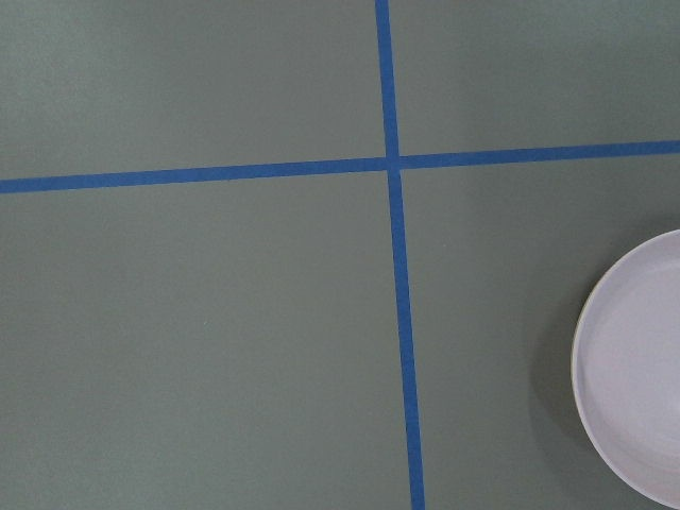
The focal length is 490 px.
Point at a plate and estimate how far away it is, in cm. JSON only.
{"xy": [627, 339], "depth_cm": 36.4}
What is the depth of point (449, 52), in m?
0.38
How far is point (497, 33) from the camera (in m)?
0.38
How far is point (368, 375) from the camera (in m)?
0.37
